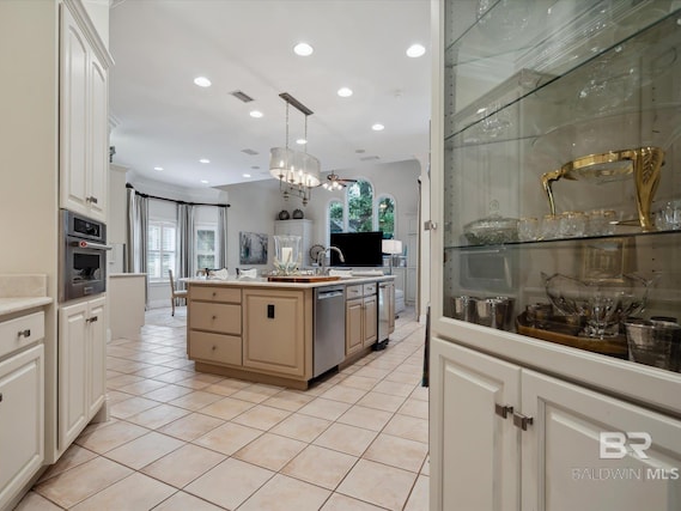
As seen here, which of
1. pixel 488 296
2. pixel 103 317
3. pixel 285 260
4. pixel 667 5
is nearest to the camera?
pixel 667 5

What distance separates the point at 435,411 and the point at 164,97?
4285 mm

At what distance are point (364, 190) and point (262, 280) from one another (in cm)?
722

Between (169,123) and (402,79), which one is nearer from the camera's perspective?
(402,79)

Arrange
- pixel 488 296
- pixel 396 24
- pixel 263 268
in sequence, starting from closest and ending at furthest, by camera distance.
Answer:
pixel 488 296, pixel 396 24, pixel 263 268

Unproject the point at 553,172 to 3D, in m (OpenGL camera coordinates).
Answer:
(0.69, 0.27, -1.18)

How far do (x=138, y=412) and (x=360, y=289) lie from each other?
7.26 ft

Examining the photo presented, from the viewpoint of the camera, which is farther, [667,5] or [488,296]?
[488,296]

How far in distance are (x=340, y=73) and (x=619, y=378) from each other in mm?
3525

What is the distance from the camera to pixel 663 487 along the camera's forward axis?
0.69m

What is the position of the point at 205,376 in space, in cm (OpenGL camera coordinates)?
(-121, -108, -324)

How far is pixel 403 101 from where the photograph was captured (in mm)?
4153

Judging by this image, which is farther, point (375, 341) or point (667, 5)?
point (375, 341)

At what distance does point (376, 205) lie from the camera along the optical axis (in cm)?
981

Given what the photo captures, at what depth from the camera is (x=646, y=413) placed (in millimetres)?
709

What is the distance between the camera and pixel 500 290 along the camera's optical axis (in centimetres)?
131

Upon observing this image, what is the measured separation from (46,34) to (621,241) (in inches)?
92.8

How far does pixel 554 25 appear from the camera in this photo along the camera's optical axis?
47.5 inches

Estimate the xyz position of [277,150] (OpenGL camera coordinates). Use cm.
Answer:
(-71, 118, -407)

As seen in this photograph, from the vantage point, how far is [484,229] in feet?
4.36

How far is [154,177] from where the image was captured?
7926 mm

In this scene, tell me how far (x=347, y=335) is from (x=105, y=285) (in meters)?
2.06

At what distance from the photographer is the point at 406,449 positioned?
6.61 feet
